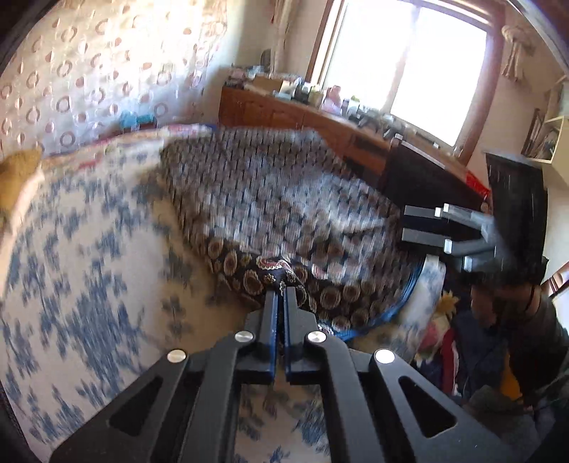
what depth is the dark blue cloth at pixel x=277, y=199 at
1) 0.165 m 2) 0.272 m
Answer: 2
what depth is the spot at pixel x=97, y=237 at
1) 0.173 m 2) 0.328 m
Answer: 1
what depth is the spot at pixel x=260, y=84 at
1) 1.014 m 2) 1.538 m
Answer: 2
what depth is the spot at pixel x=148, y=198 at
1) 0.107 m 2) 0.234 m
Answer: 2
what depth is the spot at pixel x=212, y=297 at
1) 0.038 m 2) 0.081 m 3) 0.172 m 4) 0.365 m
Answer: 3
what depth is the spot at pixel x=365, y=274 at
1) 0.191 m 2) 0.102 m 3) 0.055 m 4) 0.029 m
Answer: 1
